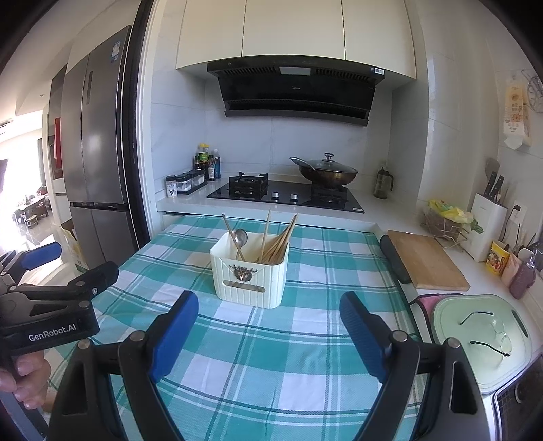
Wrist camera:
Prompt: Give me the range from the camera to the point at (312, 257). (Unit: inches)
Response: ~26.0 inches

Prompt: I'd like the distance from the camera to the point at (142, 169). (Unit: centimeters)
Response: ~80.4 centimeters

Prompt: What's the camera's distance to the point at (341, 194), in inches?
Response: ~39.4 inches

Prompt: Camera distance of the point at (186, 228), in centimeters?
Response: ~80.6 centimeters

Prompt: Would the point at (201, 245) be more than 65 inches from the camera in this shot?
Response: No

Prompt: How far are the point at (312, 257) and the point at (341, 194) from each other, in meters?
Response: ~0.495 meters

